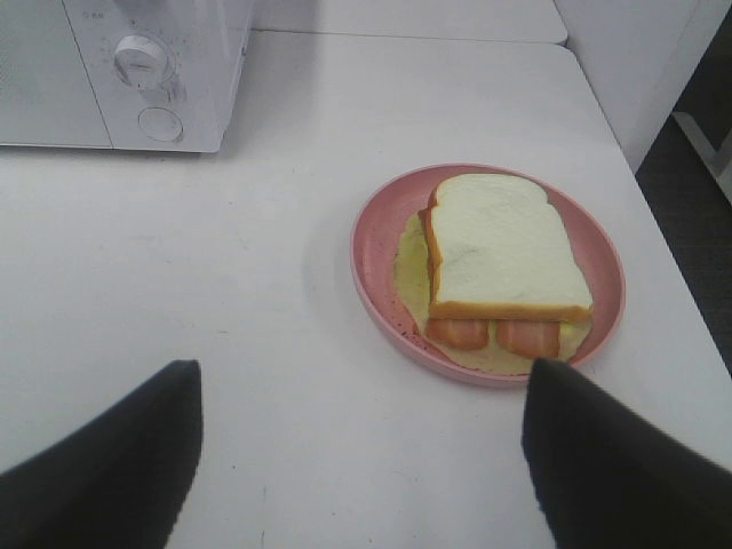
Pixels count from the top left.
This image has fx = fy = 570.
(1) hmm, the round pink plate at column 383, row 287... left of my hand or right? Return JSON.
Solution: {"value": "right"}
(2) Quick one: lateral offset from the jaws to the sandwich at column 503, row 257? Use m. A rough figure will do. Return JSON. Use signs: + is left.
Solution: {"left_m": -0.10}
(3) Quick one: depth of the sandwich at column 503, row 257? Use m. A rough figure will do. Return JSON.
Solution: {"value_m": 0.40}
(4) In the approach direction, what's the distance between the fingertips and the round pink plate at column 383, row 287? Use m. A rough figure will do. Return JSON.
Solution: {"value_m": 0.29}
